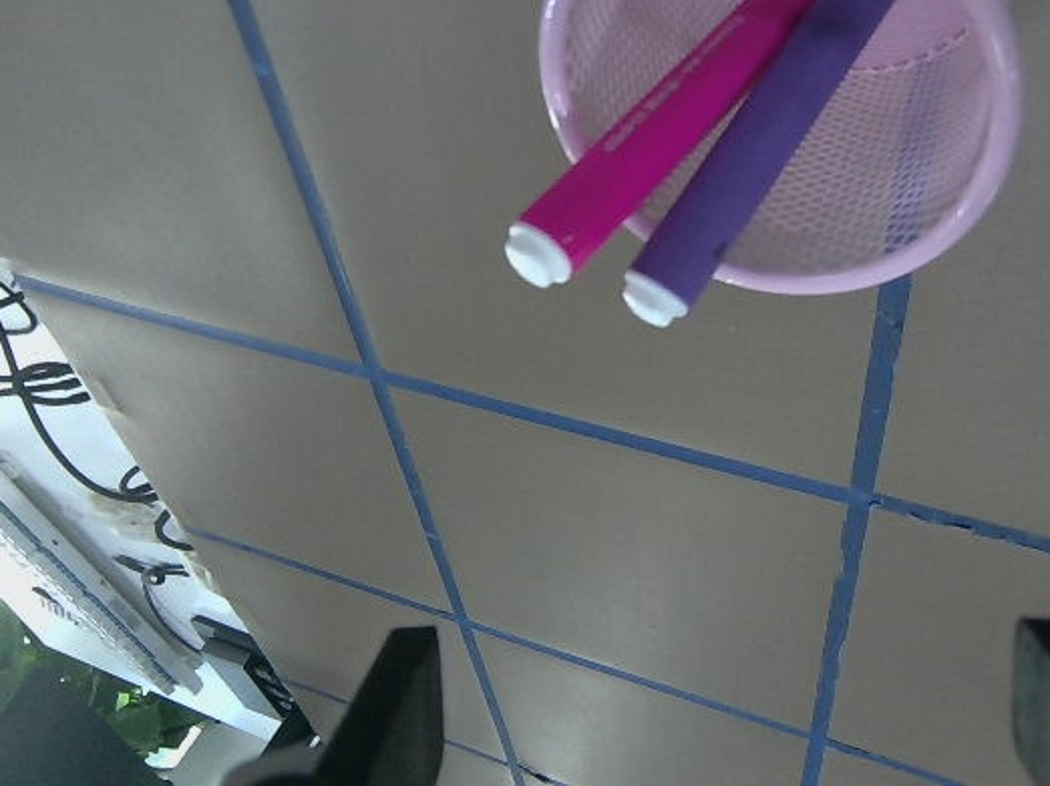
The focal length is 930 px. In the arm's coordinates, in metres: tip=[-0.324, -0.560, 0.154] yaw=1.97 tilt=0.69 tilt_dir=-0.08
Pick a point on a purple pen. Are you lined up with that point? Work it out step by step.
Purple pen: at (771, 125)
Spot straight below the gripper: (892, 147)
Offset right in the picture: about -0.011 m
Offset up in the picture: about 0.066 m
Picture right, in the arm's axes = (cos(yaw), sin(yaw)) = (cos(1.97), sin(1.97)) = (-0.389, 0.921)
Picture up, in the arm's axes = (-sin(yaw), cos(yaw)) = (-0.921, -0.389)
Move = offset right * picture right + offset up * picture up = -0.011 * (-0.389, 0.921) + 0.066 * (-0.921, -0.389) = (-0.057, -0.036) m
Goal = tip + move = (-0.324, -0.560) + (-0.057, -0.036) = (-0.381, -0.596) m
Length of the move = sqrt((-0.057)^2 + (-0.036)^2) = 0.067 m
Lined up (within 0.02 m)? 0.067 >= 0.02, so no
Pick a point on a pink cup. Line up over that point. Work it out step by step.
Pink cup: at (918, 161)
Spot straight below the gripper: (892, 147)
Offset right in the picture: about 0.012 m
Offset up in the picture: about 0.035 m
Picture right, in the arm's axes = (cos(yaw), sin(yaw)) = (cos(1.97), sin(1.97)) = (-0.389, 0.921)
Picture up, in the arm's axes = (-sin(yaw), cos(yaw)) = (-0.921, -0.389)
Move = offset right * picture right + offset up * picture up = 0.012 * (-0.389, 0.921) + 0.035 * (-0.921, -0.389) = (-0.037, -0.003) m
Goal = tip + move = (-0.324, -0.560) + (-0.037, -0.003) = (-0.361, -0.563) m
Length of the move = sqrt((-0.037)^2 + (-0.003)^2) = 0.037 m
Lined up already (within 0.02 m)? 0.037 >= 0.02, so no
